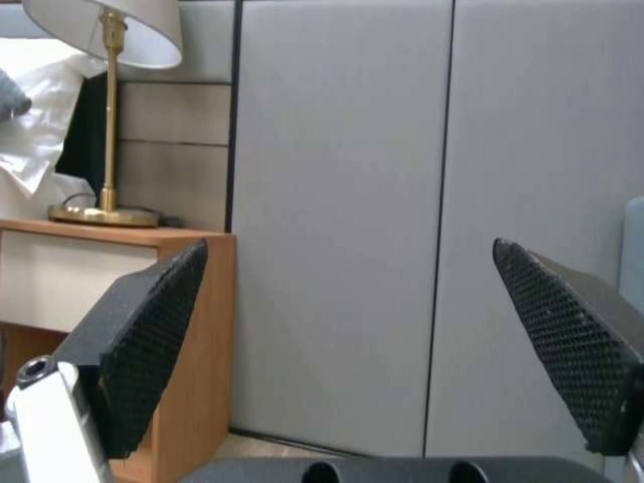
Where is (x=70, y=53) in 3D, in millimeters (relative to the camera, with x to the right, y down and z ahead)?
(-658, -364, 845)

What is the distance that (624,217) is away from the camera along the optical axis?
2.348 feet

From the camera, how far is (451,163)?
783 millimetres

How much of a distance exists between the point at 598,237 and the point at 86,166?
1297 mm

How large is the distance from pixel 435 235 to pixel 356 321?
0.860 ft

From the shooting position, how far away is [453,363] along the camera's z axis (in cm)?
82.3

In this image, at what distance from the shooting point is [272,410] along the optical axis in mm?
936

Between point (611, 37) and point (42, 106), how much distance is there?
4.229 feet

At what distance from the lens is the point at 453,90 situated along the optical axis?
30.25 inches

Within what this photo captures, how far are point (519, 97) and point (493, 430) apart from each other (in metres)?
0.608

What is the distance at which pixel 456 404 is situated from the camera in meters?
0.831

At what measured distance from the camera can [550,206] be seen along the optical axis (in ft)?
2.440

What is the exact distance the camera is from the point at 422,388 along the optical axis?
2.773ft

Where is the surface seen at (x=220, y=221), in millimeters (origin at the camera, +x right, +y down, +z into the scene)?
(-289, -39, 918)

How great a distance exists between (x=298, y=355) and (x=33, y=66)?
838 millimetres

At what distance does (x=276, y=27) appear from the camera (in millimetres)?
848

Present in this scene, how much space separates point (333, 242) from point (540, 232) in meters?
0.490

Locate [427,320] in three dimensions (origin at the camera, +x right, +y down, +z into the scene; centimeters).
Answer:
(26.4, 15.3, 82.7)
